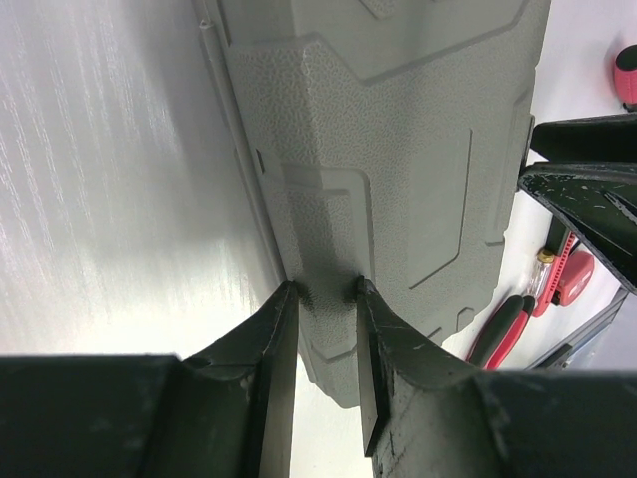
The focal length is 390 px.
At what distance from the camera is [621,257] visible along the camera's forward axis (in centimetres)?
17.7

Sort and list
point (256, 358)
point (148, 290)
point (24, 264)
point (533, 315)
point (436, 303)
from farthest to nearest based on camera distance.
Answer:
point (533, 315) > point (436, 303) > point (148, 290) > point (24, 264) > point (256, 358)

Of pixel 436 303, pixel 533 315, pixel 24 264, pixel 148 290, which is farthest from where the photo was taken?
pixel 533 315

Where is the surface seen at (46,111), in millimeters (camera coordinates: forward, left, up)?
(108, 75, 35)

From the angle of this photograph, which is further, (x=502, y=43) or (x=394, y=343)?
(x=502, y=43)

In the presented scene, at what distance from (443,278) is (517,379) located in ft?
0.516

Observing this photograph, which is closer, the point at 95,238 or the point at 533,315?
the point at 95,238

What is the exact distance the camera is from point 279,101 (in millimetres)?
99

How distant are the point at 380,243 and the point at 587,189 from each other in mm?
101

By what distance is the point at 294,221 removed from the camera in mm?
122

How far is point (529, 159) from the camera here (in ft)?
0.785

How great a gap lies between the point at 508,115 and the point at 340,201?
8.4 centimetres

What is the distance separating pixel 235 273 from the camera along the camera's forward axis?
0.171 m

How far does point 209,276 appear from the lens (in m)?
0.164

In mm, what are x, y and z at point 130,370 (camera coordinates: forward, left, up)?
(34, 16, -11)

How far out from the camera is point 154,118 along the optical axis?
12.4 centimetres

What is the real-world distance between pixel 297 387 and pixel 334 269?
132mm

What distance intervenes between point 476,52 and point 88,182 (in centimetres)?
13.0

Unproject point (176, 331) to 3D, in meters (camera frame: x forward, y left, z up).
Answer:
(0.167, 0.061, -0.040)

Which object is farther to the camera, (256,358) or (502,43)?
(502,43)

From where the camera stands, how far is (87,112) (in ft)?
0.371

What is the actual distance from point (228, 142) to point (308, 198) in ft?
0.147

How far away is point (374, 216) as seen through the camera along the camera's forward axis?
13.3 cm
